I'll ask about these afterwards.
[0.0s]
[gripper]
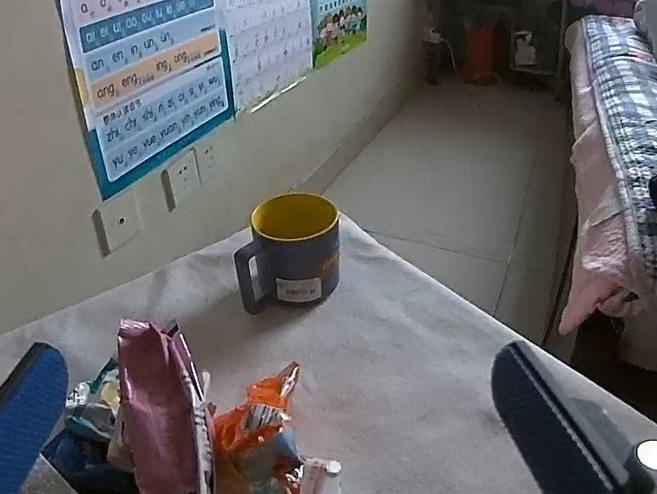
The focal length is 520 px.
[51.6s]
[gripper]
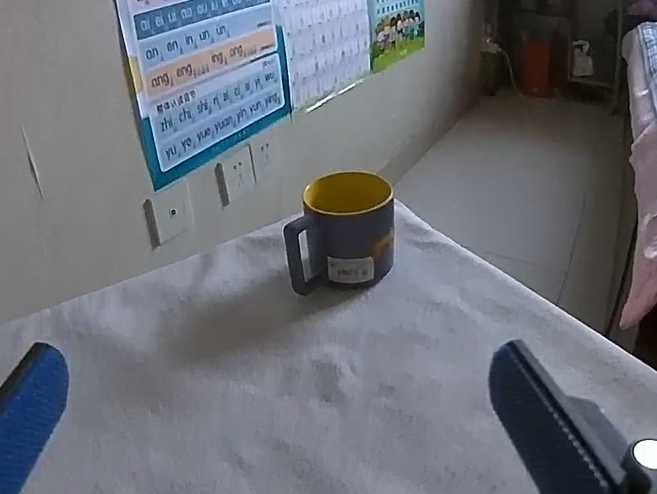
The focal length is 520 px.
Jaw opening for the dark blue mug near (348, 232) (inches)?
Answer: approximately 4.0 inches
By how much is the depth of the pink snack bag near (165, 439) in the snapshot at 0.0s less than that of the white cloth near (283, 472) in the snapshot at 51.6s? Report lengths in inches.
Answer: 2.0 inches
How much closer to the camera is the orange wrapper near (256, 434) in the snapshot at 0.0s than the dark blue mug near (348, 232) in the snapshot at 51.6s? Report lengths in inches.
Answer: 7.0 inches
